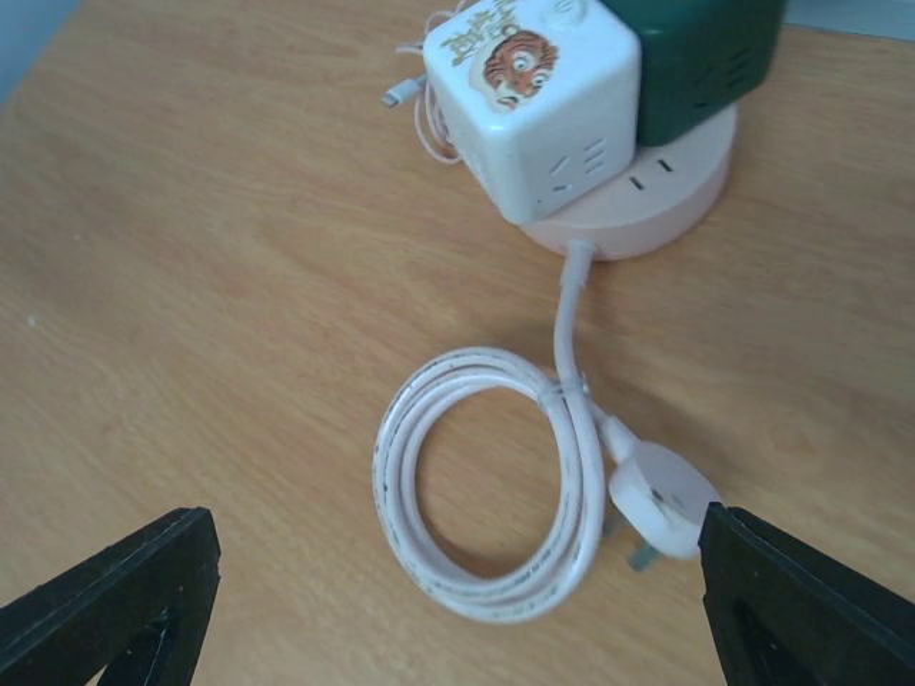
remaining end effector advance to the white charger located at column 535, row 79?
Looks like 11.6 cm.
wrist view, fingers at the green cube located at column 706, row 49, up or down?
Shift up, then it points at the green cube located at column 706, row 49.
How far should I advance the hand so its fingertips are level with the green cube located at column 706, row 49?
Approx. 13.0 cm.
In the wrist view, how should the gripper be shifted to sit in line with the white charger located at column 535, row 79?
Needs 2.3 cm right and 6.9 cm up to point at the white charger located at column 535, row 79.
